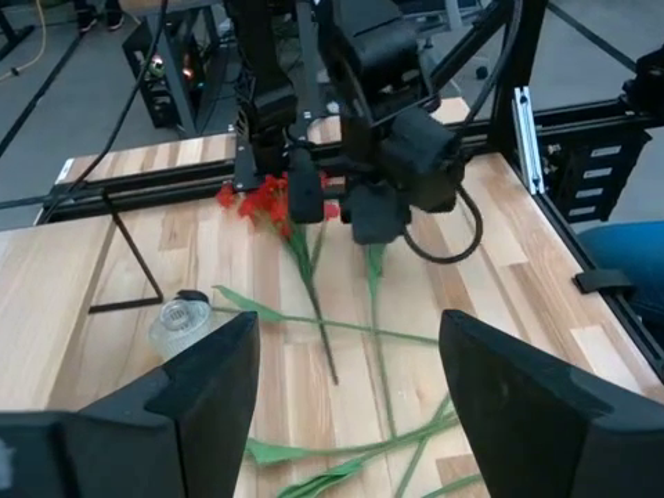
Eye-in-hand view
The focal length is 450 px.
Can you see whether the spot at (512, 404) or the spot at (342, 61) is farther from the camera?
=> The spot at (342, 61).
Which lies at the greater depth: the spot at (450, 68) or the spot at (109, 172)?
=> The spot at (109, 172).
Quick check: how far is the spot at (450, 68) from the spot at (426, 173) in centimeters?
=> Approx. 31.5 cm.
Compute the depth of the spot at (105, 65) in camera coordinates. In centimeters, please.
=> Approx. 329.0 cm.
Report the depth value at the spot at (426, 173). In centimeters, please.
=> Approx. 38.2 cm.
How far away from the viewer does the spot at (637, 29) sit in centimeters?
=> Approx. 288.9 cm.
